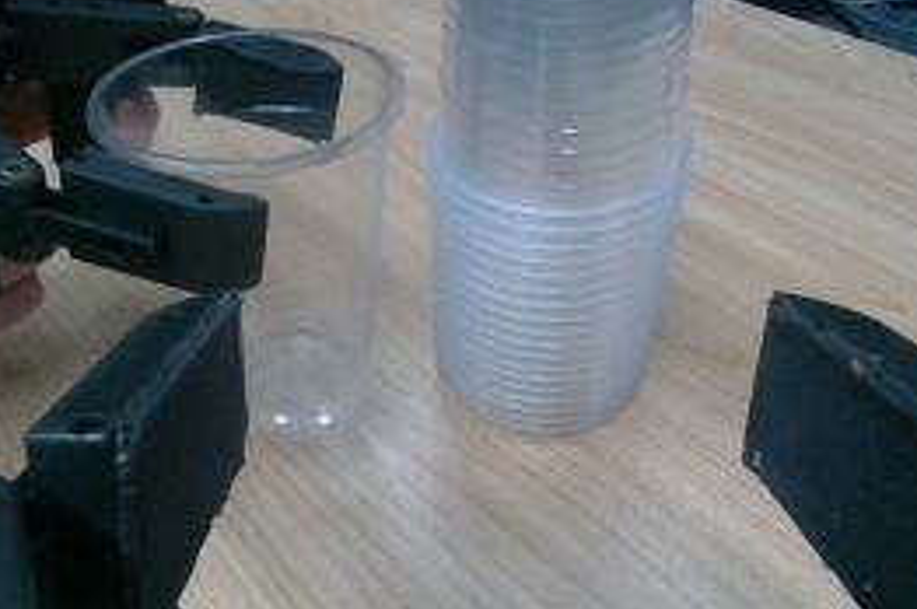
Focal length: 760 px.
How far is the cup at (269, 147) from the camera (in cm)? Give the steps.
Actual size: about 9.0 cm
Opposite edges: (209, 36), (371, 335)
Size in the image = sqrt((371 - 209)^2 + (335 - 36)^2) = 340 px
Distance = focal length * actual size / size in the image = 760 * 9.0 / 340 = 20.1 cm
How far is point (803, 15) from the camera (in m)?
1.708
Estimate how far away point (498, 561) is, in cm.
21.5
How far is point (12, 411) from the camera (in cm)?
26.4
